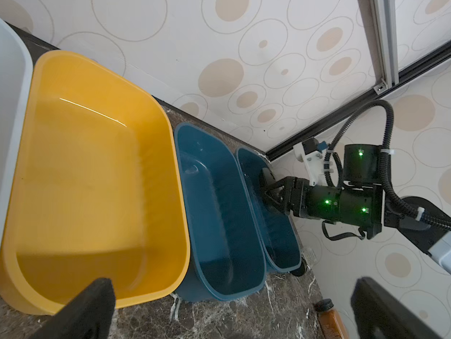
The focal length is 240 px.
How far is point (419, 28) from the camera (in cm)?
58.0
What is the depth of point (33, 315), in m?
0.194
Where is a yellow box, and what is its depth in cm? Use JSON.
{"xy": [97, 212], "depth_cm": 27.1}
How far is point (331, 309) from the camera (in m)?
0.594
